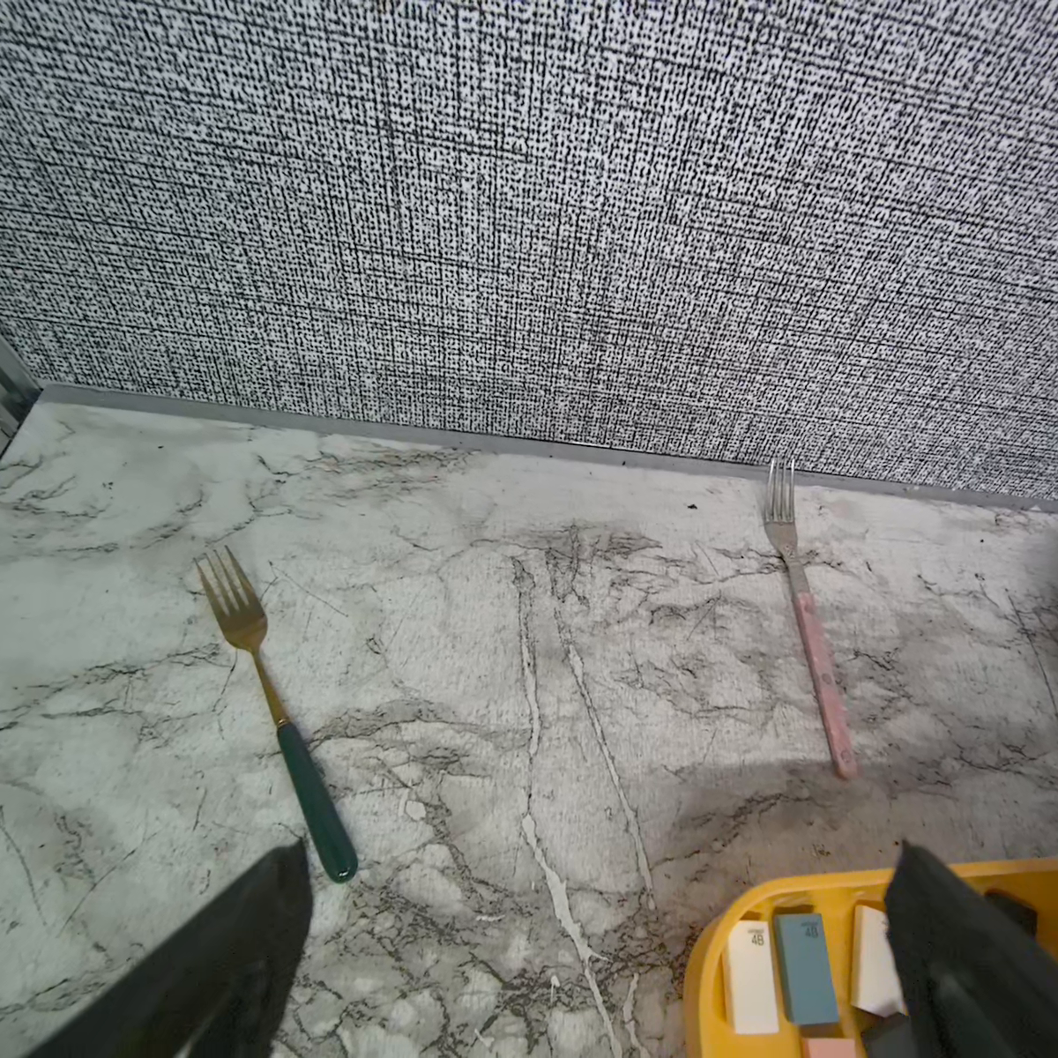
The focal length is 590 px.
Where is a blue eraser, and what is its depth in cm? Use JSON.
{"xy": [805, 964], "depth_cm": 29.1}
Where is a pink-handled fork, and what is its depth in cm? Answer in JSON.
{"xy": [781, 475], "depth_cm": 46.1}
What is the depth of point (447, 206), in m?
0.338
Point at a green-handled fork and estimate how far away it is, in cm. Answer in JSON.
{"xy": [228, 589], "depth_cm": 35.0}
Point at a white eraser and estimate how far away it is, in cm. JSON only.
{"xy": [752, 989], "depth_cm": 28.6}
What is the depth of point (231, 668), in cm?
33.3
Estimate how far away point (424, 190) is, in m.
0.331
